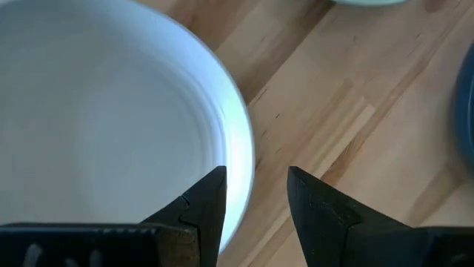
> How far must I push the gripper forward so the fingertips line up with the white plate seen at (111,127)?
5.8cm
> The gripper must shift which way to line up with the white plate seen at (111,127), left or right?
Left
